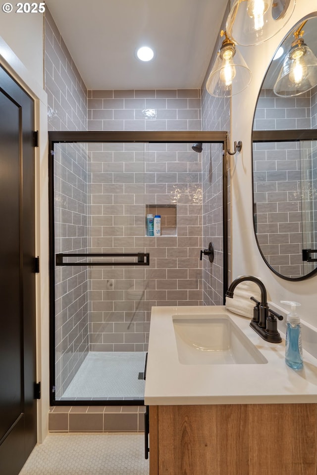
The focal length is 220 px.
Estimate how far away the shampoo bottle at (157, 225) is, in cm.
235.0
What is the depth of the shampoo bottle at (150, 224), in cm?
215.6
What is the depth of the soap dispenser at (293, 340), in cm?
71.2
